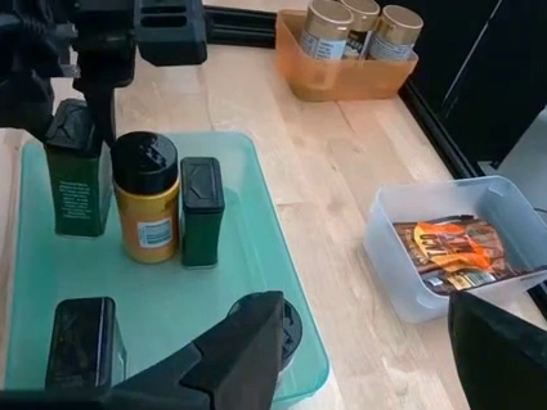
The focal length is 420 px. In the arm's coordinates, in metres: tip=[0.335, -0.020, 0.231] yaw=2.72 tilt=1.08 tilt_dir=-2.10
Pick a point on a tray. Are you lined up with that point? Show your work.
Tray: pixel (174, 300)
Where the gripper would land if it went straight down: below the picture
Offset right in the picture ≈ -0.094 m
Offset up in the picture ≈ 0.128 m
Picture right, in the arm's axes = (cos(yaw), sin(yaw)) = (cos(2.72), sin(2.72)) = (-0.912, 0.409)
Picture up, in the arm's axes = (-sin(yaw), cos(yaw)) = (-0.409, -0.912)
Move = offset right × picture right + offset up × picture up = -0.094 × (-0.912, 0.409) + 0.128 × (-0.409, -0.912) = (0.033, -0.155) m
Target = tip + move = (0.335, -0.020) + (0.033, -0.155) = (0.368, -0.175) m
Distance to move = √(0.033² + (-0.155)²) = 0.158 m
Lined up (within 0.02 m)? 0.158 ≥ 0.02, so no
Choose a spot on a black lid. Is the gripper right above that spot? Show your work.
Black lid: pixel (146, 153)
Where the gripper would land if it went straight down: below the picture
Offset right in the picture ≈ -0.117 m
Offset up in the picture ≈ 0.175 m
Picture right, in the arm's axes = (cos(yaw), sin(yaw)) = (cos(2.72), sin(2.72)) = (-0.912, 0.409)
Picture up, in the arm's axes = (-sin(yaw), cos(yaw)) = (-0.409, -0.912)
Move = offset right × picture right + offset up × picture up = -0.117 × (-0.912, 0.409) + 0.175 × (-0.409, -0.912) = (0.035, -0.207) m
Target = tip + move = (0.335, -0.020) + (0.035, -0.207) = (0.370, -0.227) m
Distance to move = √(0.035² + (-0.207)²) = 0.210 m
Lined up (within 0.02 m)? 0.210 ≥ 0.02, so no
